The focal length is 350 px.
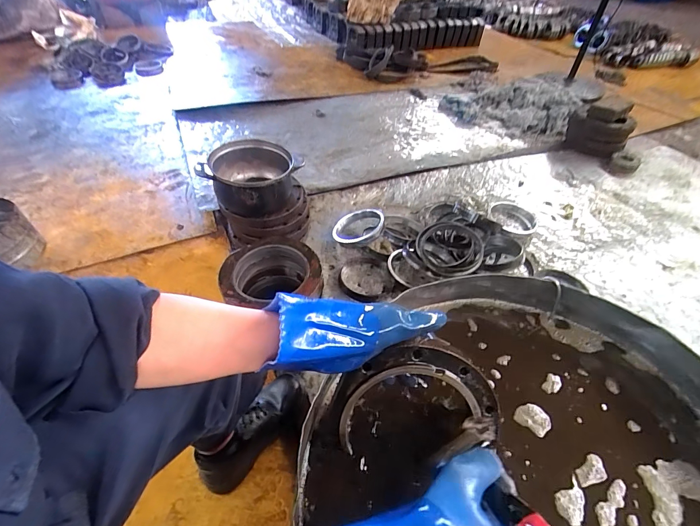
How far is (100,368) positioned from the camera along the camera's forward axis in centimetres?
29.6

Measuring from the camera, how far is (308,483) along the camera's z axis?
0.42 meters

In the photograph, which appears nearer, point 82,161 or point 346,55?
point 82,161

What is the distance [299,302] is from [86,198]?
1393 mm

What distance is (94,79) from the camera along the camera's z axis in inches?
84.55

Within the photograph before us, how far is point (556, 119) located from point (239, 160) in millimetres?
1521

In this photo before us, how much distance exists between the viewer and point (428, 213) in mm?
1203

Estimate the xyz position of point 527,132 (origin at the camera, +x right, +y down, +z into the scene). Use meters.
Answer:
(0.885, -0.650, 1.729)

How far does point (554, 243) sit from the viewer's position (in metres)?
1.17

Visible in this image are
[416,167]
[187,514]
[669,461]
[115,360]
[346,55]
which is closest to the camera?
[115,360]

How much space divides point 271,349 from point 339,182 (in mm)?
1109

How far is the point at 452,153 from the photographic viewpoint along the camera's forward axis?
5.028 ft

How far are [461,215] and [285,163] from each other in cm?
55.9

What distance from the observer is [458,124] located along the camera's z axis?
178.6cm

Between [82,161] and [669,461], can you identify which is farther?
[82,161]

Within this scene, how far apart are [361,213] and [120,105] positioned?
5.534ft

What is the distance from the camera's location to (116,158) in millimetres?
1522

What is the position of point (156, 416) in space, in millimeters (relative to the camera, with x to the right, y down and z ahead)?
(-205, 163, 369)

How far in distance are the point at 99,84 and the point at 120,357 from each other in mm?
2559

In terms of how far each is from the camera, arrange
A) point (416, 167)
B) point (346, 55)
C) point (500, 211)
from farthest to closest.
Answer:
point (346, 55) → point (416, 167) → point (500, 211)

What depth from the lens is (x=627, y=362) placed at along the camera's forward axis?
545 mm

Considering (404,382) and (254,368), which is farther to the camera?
(404,382)

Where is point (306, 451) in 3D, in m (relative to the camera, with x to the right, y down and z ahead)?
(-0.055, 0.239, 0.442)
